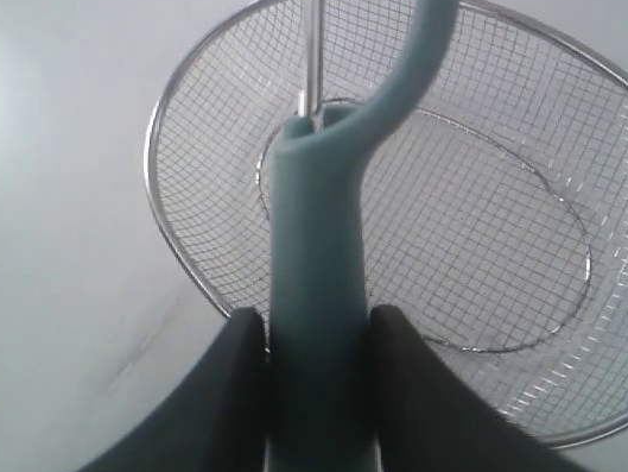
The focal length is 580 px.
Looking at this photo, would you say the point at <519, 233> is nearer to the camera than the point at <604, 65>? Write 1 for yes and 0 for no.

0

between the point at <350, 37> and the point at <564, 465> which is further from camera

the point at <350, 37>

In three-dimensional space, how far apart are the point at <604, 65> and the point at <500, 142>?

7.5cm

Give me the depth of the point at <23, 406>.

39.2cm

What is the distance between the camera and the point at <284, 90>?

38.6cm

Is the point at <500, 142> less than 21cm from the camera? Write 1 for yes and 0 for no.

0

